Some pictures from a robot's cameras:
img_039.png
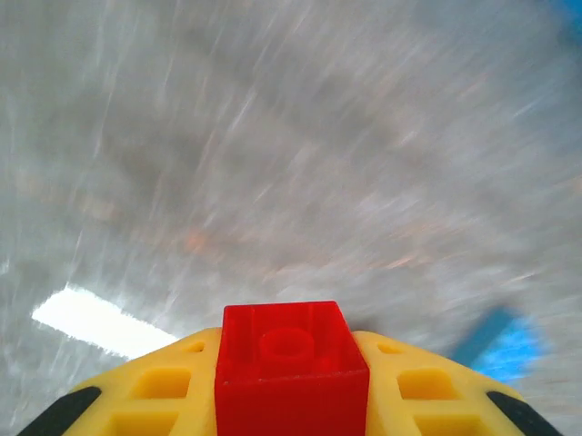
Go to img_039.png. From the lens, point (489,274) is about 23 centimetres away.
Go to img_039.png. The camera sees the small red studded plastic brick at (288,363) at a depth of 6 centimetres.
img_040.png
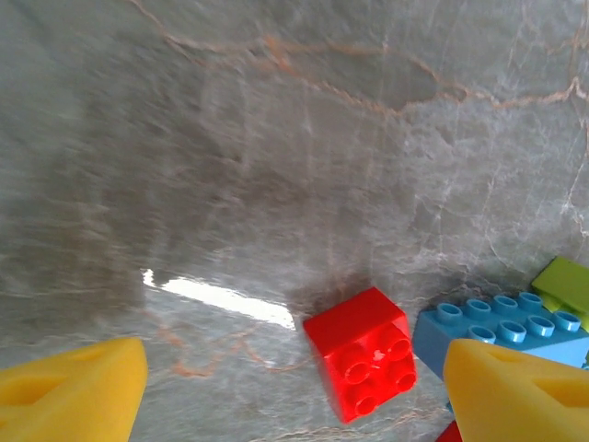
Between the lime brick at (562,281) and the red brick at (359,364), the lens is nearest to the red brick.
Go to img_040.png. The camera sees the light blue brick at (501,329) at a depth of 14 centimetres.
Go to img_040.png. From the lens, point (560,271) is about 17 centimetres away.
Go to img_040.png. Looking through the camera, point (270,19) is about 9 centimetres away.
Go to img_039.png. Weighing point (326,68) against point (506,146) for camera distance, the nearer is point (326,68).
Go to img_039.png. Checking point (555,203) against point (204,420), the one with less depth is point (204,420).
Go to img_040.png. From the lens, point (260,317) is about 12 centimetres away.
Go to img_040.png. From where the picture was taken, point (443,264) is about 15 centimetres away.
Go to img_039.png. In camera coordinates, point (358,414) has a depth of 6 centimetres.
